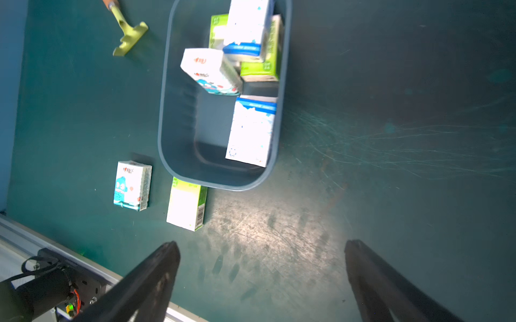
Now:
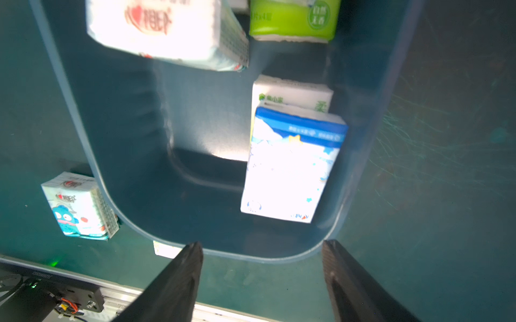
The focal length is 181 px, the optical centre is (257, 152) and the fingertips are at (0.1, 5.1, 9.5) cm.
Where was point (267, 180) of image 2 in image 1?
[239, 135]
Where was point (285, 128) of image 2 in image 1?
[247, 104]
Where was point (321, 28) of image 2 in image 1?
[268, 70]
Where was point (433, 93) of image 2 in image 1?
[340, 104]
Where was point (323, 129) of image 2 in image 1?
[264, 103]
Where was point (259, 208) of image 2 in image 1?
[235, 153]
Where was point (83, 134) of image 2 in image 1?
[162, 112]
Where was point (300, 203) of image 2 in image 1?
[257, 149]
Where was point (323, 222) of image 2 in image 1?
[269, 161]
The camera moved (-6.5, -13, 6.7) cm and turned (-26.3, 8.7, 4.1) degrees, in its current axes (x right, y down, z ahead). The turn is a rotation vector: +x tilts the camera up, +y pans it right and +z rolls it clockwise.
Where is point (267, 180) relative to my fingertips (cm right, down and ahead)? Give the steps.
Same point in image 1: (239, 135)
Lens distortion: small
With the camera's turn undone = (239, 135) rotated by (26.3, -8.7, -4.1) degrees = (200, 41)
Shift in y = 41 - 180 = -139 px
Pixels from centre = 41 - 152 = -111 px
Depth = (focal length × move down - pixels from centre × move ahead) / shift = (181 × (-13) - (-111) × 6.7) / (-139) = (-2353 - (-743.7)) / (-139) = -1609.3 / (-139) = 11.6 cm
Right of the camera = (x - centre x) × depth / focal length = (267 - 257) × 11.6 / 181 = 0.6 cm
Down from the camera = (y - centre y) × depth / focal length = (180 - 152) × 11.6 / 181 = 1.8 cm
Offset = (right, down, depth) - fingertips = (0.6, 1.8, 11.6) - (0.1, 5.1, 9.5) = (0.5, -3.3, 2.1) cm
Would the fingertips close on that exact spot? no
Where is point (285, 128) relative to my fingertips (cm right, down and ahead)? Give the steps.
Same point in image 1: (247, 104)
Lens distortion: small
With the camera's turn undone = (247, 104) rotated by (26.3, -8.7, -4.1) degrees = (203, -7)
Shift in y = -7 - 128 = -135 px
Pixels from centre = -7 - 152 = -159 px
Depth = (focal length × move down - pixels from centre × move ahead) / shift = (181 × (-13) - (-159) × 6.7) / (-135) = (-2353 - (-1065.3)) / (-135) = -1287.7 / (-135) = 9.5 cm
Right of the camera = (x - centre x) × depth / focal length = (285 - 257) × 9.5 / 181 = 1.5 cm
Down from the camera = (y - centre y) × depth / focal length = (128 - 152) × 9.5 / 181 = -1.3 cm
Offset = (right, down, depth) - fingertips = (1.5, -1.3, 9.5) - (0.1, 5.1, 9.5) = (1.4, -6.4, 0.0) cm
Would the fingertips close on that exact spot? no
